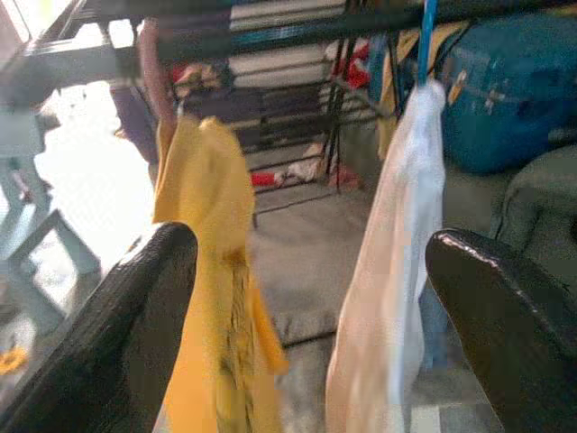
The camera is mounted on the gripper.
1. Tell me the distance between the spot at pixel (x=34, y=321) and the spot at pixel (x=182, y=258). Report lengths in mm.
1308
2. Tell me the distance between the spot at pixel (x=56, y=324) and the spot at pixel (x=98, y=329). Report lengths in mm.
1326
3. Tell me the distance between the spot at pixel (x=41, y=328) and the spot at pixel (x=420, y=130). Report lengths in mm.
1268
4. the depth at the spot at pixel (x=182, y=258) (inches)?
3.5
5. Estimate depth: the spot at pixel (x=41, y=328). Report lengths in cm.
112.1
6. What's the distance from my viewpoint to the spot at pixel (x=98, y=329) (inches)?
2.4
